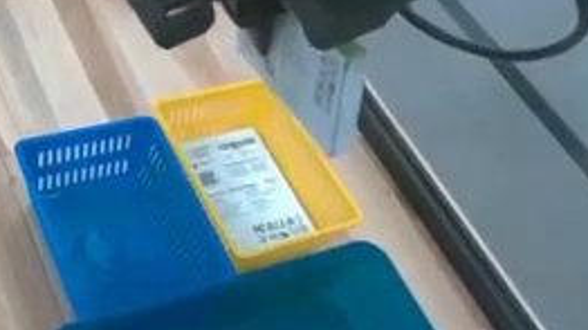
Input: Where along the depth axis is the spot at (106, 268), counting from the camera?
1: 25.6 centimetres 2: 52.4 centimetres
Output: 2
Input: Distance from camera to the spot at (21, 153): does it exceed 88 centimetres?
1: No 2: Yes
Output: 1
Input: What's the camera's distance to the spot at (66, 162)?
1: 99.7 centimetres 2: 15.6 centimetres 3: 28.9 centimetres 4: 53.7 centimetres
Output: 4
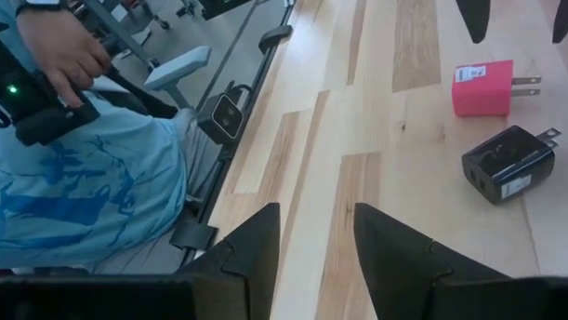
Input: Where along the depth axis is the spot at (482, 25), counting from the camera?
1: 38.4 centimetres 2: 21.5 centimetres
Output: 2
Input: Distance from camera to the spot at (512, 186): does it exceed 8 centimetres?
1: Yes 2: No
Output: 1
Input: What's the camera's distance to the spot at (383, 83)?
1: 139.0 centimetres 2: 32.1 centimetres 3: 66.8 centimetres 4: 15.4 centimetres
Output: 2
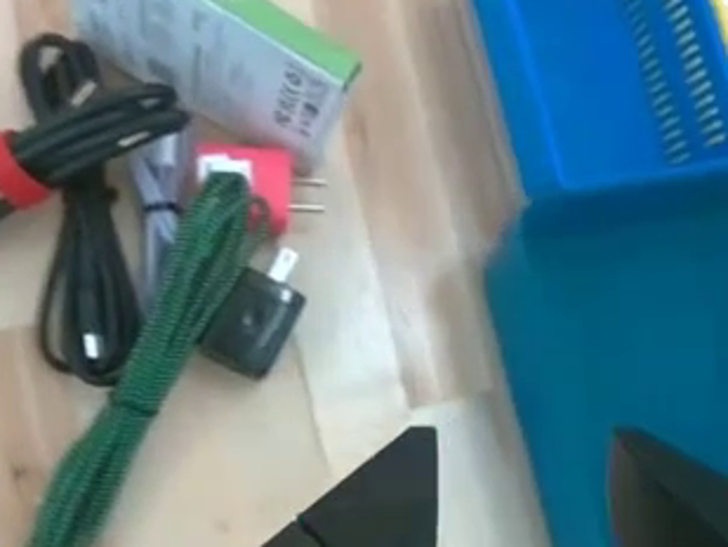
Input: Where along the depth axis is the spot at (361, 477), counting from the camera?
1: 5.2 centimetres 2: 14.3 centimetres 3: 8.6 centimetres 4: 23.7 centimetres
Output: 3
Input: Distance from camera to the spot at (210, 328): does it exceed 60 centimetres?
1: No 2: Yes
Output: 1
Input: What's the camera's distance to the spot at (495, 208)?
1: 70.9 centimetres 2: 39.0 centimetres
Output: 2
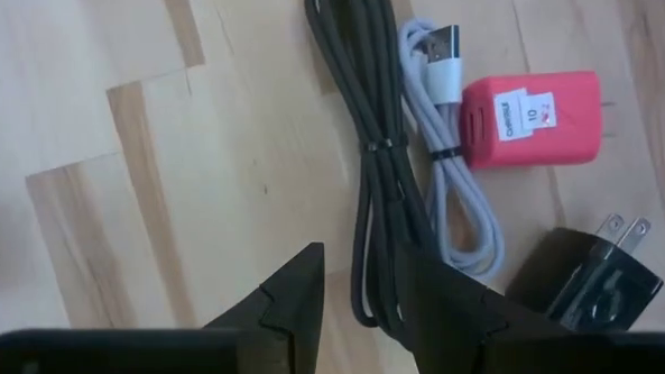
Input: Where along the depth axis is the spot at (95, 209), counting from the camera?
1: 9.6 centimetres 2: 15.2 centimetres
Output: 2
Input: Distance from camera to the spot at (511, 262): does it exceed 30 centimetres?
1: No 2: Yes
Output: 1
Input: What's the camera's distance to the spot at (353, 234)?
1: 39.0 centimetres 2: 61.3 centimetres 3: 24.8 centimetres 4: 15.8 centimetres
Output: 4
